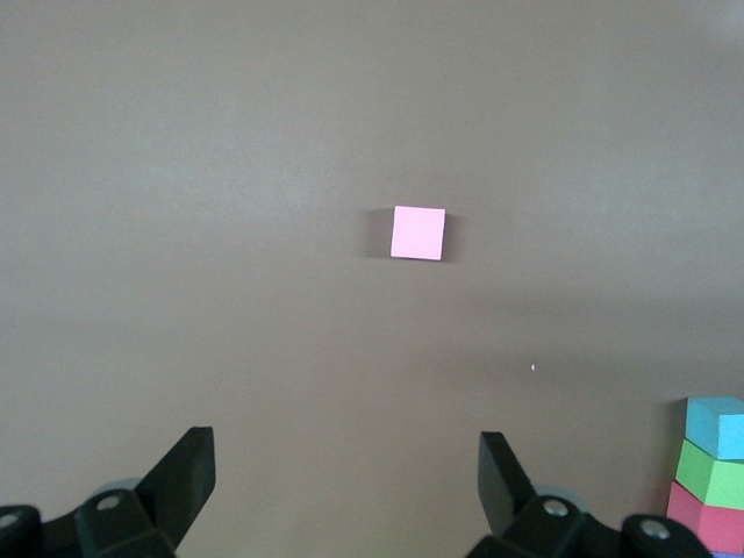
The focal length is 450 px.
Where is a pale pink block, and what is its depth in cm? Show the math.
Location: (416, 226)
Edge pixels: (415, 258), (420, 209)
Apparent size = √((420 - 415)² + (258 - 209)²) = 49 px
Actual size ≈ 5.9 cm
Depth = focal length · actual size / apparent size = 450 · 5.9 / 49 = 54.2 cm
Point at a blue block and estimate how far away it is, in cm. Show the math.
Location: (714, 417)
Edge pixels: (714, 398), (714, 457)
Apparent size = 457 - 398 = 59 px
Actual size ≈ 7.8 cm
Depth = focal length · actual size / apparent size = 450 · 7.8 / 59 = 59.5 cm
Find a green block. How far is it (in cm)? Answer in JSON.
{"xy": [712, 479], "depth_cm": 57.1}
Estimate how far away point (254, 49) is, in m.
0.578
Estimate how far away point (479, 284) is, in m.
0.605
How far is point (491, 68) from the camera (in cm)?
57.2
